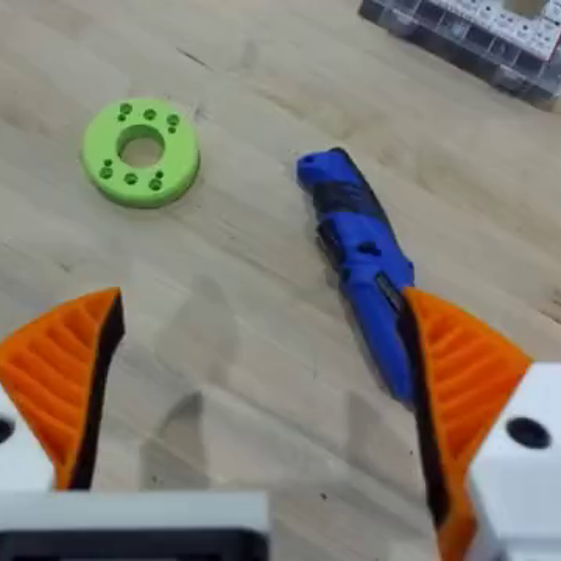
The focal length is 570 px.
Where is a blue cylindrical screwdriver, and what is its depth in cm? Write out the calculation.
Position in the image: (362, 257)
Edges: (340, 287), (405, 257)
Size in pixels = sqrt((405 - 340)**2 + (287 - 257)**2) = 72 px
True size ~ 5.2 cm
Depth = focal length * true size / size in pixels = 570 * 5.2 / 72 = 41.2 cm
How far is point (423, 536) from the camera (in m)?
0.402
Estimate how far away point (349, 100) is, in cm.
49.6
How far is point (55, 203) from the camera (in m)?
0.445
